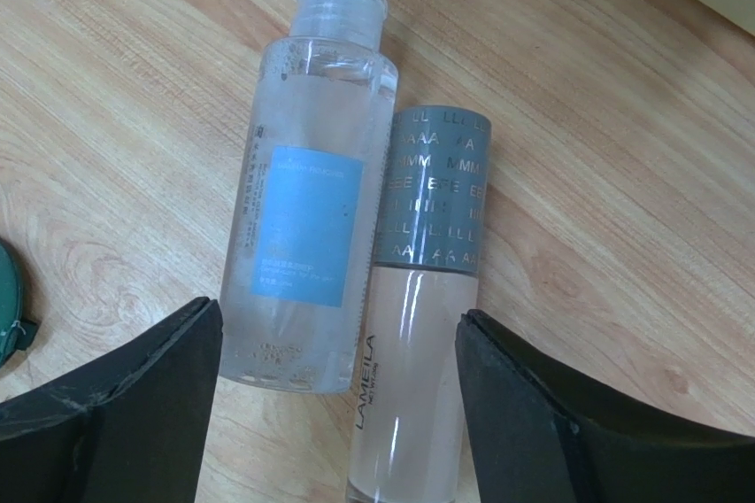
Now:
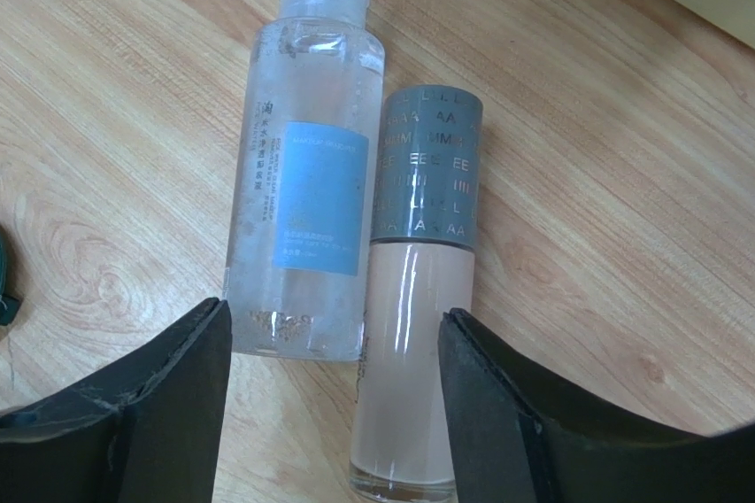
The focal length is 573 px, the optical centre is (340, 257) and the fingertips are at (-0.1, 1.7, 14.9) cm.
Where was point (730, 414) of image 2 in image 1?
[753, 423]
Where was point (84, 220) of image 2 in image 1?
[99, 239]
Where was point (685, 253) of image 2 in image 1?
[710, 264]
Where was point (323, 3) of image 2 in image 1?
[337, 19]
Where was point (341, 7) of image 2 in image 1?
[355, 23]
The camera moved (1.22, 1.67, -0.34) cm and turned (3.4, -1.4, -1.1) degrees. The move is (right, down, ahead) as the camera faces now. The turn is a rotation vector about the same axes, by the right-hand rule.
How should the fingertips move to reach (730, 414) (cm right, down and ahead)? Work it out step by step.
In image 1: (753, 423)
Lens distortion: small
Corrected for the turn = (753, 423) rotated by (-3.4, 1.4, 1.1) degrees = (779, 472)
Disparity in y = 472 - 414 = 58 px
Pixels from centre = 472 - 257 = 215 px
Depth = (focal length × move down - pixels from centre × move ahead) / disparity = (573 × 1.67 - 215 × (-0.34)) / 58 = (956.91 - (-73.1)) / 58 = 1030.01 / 58 = 17.8 cm
Right of the camera ≈ 12.3 cm
Down from the camera ≈ 4.9 cm
From the fingertips = (right, down, depth) - fingertips = (12.3, 4.9, 17.8) - (-0.1, 1.7, 14.9) = (12.4, 3.2, 2.9) cm
Between the fingers? no
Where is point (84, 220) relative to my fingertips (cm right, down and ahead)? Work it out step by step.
In image 1: (99, 239)
Lens distortion: small
Corrected for the turn = (99, 239) rotated by (-3.4, 1.4, 1.1) degrees = (115, 269)
Disparity in y = 269 - 220 = 49 px
Pixels from centre = 269 - 257 = 12 px
Depth = (focal length × move down - pixels from centre × move ahead) / disparity = (573 × 1.67 - 12 × (-0.34)) / 49 = (956.91 - (-4.08)) / 49 = 960.99 / 49 = 19.6 cm
Right of the camera = (x - centre x) × depth / focal length = (84 - 340) × 19.6 / 573 = -8.8 cm
Down from the camera = (y - centre y) × depth / focal length = (220 - 257) × 19.6 / 573 = -1.3 cm
From the fingertips = (right, down, depth) - fingertips = (-8.8, -1.3, 19.6) - (-0.1, 1.7, 14.9) = (-8.7, -3.0, 4.7) cm
Between the fingers? no
